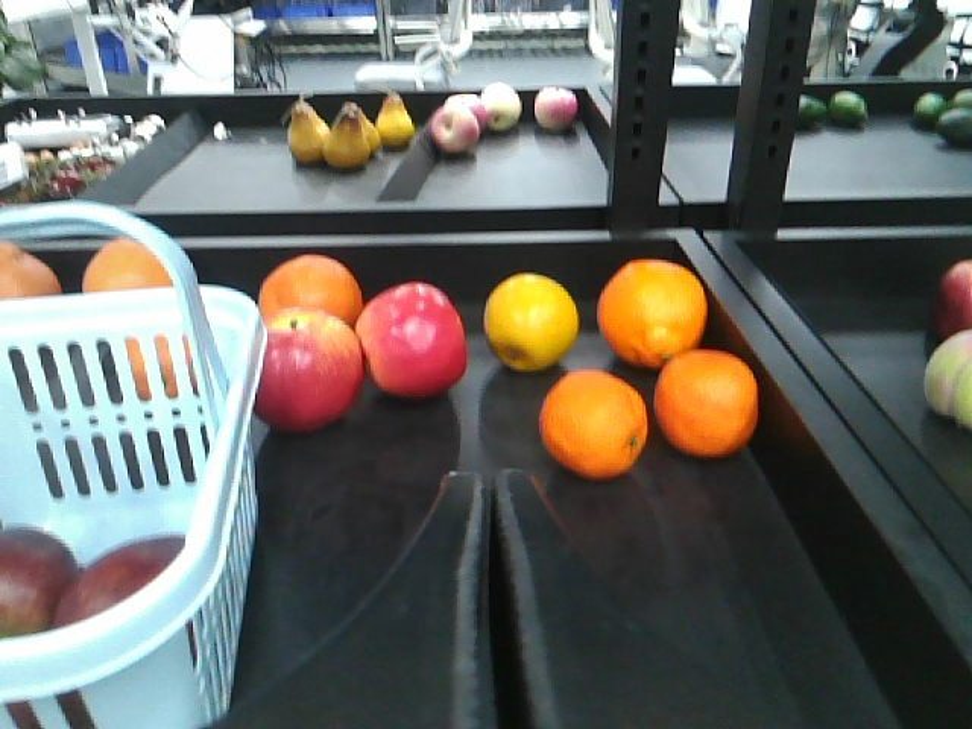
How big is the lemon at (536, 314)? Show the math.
Physical span ≈ 8.2 cm
Opposite edges: (496, 355), (563, 287)
Span in pixels = √((563 - 496)² + (355 - 287)²) = 95 px
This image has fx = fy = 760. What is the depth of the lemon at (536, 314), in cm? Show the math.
Depth = focal length · physical span / span in pixels = 760 · 8.2 / 95 = 65.6 cm
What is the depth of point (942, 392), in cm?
57.0
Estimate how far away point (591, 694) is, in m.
0.063
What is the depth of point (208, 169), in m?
1.263
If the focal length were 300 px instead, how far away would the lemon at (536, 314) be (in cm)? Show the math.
Depth = focal length · physical span / span in pixels = 300 · 8.2 / 95 = 25.9 cm
